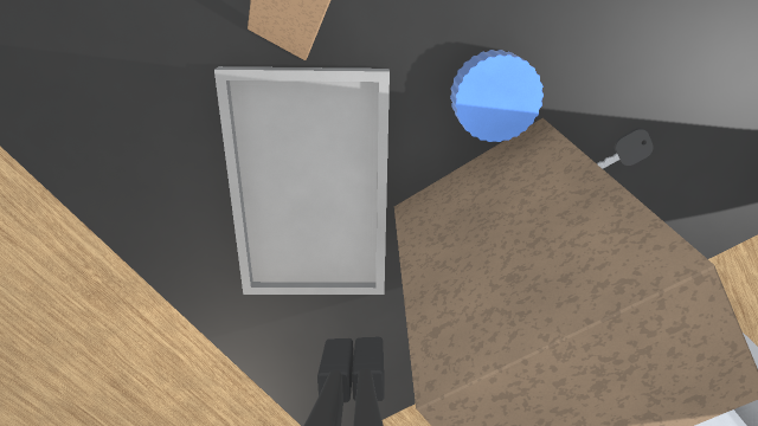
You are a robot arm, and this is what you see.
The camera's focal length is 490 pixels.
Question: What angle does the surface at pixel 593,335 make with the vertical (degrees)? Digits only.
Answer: 90

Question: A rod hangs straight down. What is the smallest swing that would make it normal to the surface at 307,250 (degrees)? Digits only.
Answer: 0

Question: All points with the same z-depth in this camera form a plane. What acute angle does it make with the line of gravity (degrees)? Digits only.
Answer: 64

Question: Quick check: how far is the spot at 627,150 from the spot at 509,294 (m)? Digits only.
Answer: 0.213

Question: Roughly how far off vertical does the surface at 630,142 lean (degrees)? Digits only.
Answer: 89

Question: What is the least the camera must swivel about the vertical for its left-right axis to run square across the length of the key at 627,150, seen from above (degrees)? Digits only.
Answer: 59

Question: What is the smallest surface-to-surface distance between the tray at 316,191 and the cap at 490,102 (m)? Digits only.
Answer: 0.046

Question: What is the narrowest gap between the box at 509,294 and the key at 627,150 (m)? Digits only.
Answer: 0.008

